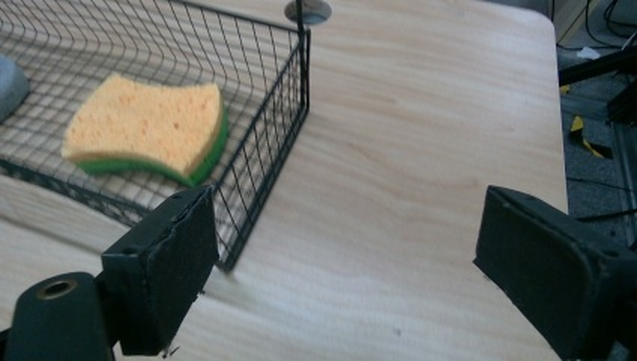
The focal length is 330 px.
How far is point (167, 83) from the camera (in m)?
0.281
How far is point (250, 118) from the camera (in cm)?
26.2
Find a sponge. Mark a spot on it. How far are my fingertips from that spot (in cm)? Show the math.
Where the fingertips would meet: pixel (343, 199), depth ≈ 11.2 cm
Sponge: pixel (146, 128), depth ≈ 22.0 cm
Forward = object depth − fingertip depth = 22.0 − 11.2 = 10.8 cm
Right of the fingertips ≈ -12.5 cm
Down from the fingertips ≈ -4.1 cm
Straight-line distance = √(forward² + right² + down²) = √(10.8² + (-12.5)² + (-4.1)²) = 17.0 cm
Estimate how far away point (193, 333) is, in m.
0.186
